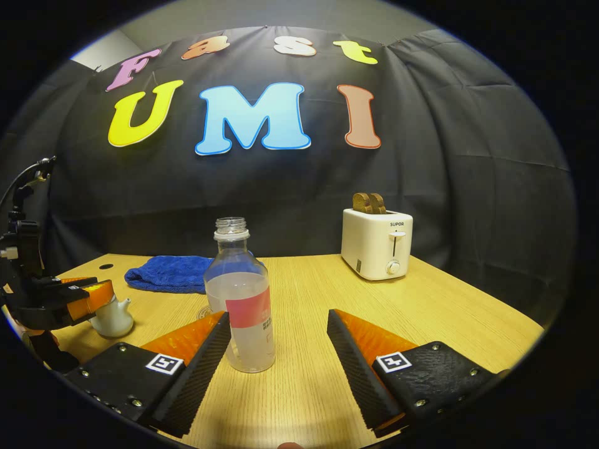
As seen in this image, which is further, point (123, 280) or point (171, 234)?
point (171, 234)

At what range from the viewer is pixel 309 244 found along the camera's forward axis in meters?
0.60

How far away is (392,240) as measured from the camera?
365 mm

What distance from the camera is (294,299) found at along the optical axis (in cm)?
34.4

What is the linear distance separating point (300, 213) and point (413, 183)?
416mm

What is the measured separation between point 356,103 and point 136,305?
88.0 cm

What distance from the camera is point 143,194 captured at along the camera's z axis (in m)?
0.52

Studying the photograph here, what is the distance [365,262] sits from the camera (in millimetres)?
393

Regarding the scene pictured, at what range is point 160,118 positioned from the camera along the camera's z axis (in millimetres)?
460

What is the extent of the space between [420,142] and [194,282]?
851 mm

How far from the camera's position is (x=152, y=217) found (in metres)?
0.53

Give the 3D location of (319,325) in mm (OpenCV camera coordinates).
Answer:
(33, 166, 257)

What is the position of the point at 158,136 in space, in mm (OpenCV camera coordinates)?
(-463, -348, 486)

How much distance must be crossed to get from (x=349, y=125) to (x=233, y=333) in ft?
2.19

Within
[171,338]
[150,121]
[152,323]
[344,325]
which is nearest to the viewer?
[171,338]

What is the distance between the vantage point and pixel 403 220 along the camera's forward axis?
14.18 inches

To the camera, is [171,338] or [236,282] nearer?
[171,338]
